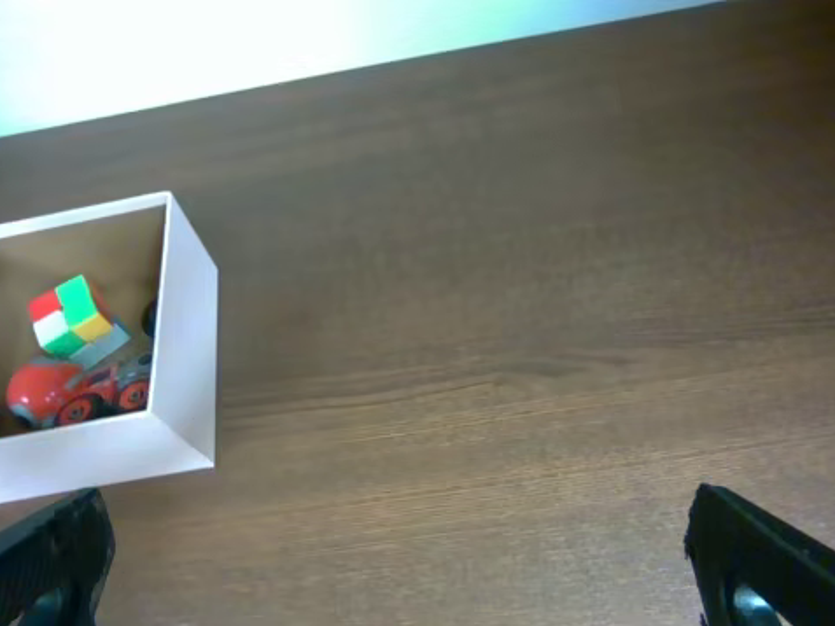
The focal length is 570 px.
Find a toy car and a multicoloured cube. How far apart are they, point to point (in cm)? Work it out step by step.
Toy car: at (58, 394), depth ≈ 41.4 cm
Multicoloured cube: at (81, 334), depth ≈ 45.0 cm
Offset across the image ≈ 4.2 cm
Depth offset = 45.0 - 41.4 = 3.6 cm
Total distance = sqrt(offset across the image^2 + depth offset^2) = sqrt(4.2^2 + 3.6^2) = 5.5 cm
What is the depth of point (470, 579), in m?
0.358
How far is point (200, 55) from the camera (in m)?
0.627
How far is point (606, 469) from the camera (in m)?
0.383
